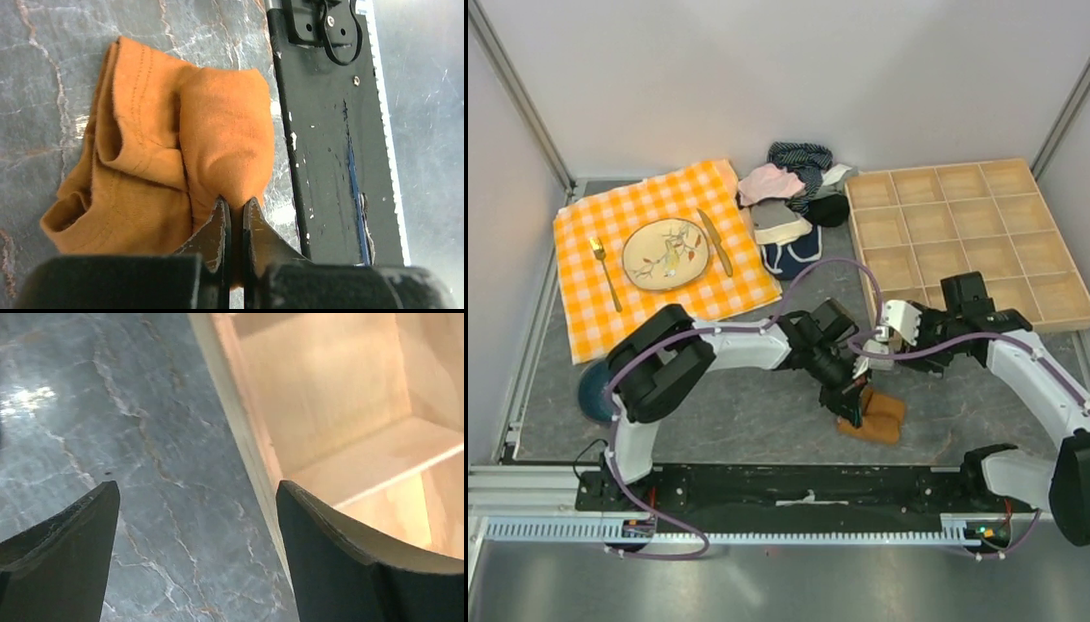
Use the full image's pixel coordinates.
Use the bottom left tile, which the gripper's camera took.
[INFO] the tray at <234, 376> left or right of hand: Right
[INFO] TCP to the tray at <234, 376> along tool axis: 0.038 metres
